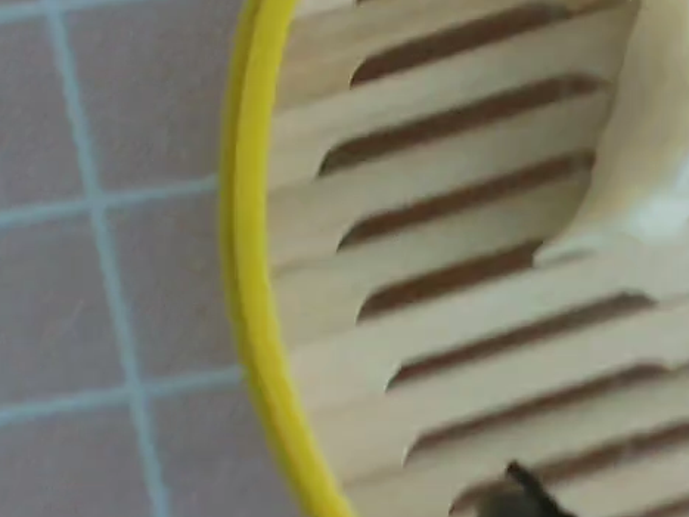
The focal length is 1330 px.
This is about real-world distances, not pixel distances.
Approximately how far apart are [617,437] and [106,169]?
0.356ft

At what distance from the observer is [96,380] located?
0.849 feet

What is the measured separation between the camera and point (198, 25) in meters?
0.253

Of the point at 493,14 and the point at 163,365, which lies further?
the point at 163,365

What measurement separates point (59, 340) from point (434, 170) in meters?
0.081

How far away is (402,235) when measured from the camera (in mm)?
237

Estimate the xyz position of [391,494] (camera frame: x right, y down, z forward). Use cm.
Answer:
(0.9, 4.3, 24.3)

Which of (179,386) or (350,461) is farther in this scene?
(179,386)

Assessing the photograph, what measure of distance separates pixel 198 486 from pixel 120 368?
2.8cm

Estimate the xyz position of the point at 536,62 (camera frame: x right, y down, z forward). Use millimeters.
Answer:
(33, -34, 233)

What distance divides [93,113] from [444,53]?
0.225ft

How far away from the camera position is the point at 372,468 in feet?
0.791

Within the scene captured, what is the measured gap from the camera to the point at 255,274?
0.643ft

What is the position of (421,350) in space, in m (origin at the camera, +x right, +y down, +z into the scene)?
(0.014, 0.017, 0.239)

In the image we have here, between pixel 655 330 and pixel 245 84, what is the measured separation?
94mm

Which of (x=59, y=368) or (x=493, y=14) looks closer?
(x=493, y=14)

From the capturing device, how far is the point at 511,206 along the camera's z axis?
0.778 ft

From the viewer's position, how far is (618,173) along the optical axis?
0.229m

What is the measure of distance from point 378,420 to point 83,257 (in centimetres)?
6.6

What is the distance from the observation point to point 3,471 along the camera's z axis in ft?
0.851

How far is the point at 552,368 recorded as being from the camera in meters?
0.243
